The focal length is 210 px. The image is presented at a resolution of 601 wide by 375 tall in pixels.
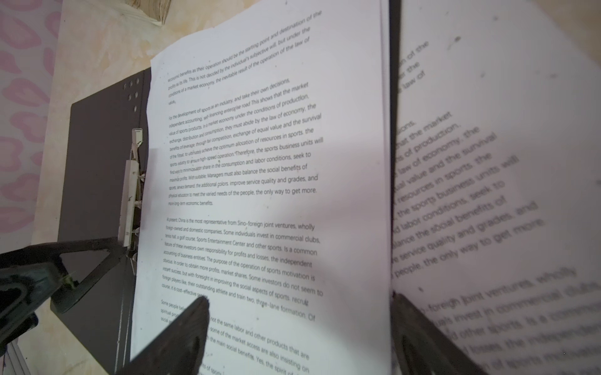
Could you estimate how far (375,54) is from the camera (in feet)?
0.353

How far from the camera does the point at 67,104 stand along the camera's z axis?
360 mm

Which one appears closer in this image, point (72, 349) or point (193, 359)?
point (193, 359)

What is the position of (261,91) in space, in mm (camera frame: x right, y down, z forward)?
(-25, -61, 142)

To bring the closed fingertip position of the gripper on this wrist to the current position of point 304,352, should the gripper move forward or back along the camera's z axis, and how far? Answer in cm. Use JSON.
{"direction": "forward", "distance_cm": 2.1}

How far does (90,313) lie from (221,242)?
24.8 centimetres

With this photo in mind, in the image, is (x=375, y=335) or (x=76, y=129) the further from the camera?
(x=76, y=129)

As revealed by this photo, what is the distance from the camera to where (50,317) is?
1.095 feet

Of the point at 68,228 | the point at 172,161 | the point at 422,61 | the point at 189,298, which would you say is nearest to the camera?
the point at 422,61

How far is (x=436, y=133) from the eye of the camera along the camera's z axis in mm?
92

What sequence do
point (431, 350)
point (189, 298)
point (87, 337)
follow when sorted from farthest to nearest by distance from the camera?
point (87, 337) > point (189, 298) > point (431, 350)

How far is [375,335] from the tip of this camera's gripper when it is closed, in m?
0.040

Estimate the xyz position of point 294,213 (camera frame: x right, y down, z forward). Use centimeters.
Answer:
(-0.3, 1.4, 12.3)

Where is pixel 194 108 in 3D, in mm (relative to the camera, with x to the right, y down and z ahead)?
(-88, -63, 177)

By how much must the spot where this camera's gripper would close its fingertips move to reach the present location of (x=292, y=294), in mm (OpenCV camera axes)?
(-3, 7, 26)

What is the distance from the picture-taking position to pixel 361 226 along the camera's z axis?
10.5 centimetres

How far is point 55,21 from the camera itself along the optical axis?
47.6 cm

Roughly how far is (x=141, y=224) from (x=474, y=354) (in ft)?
0.837

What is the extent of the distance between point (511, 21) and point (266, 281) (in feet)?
0.532

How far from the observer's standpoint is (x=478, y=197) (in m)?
0.084

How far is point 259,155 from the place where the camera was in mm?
139

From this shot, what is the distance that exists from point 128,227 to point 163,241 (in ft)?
0.167

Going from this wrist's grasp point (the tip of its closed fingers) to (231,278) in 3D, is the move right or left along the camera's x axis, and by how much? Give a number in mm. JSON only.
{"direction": "left", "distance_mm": 45}

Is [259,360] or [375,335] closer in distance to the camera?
[375,335]

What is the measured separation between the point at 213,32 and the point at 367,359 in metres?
0.235

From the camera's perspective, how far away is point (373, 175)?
10.4 cm

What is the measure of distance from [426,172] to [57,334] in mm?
521
